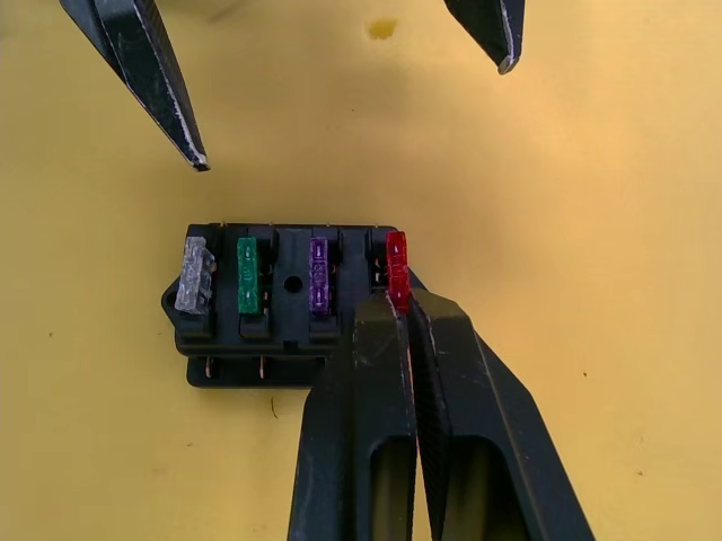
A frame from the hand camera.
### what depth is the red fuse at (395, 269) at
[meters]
0.113

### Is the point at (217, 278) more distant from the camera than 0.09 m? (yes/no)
Yes

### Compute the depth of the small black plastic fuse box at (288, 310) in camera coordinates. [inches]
5.1

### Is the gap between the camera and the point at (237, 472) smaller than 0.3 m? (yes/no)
Yes

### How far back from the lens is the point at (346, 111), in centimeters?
16.9

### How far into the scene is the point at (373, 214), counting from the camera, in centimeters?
15.6

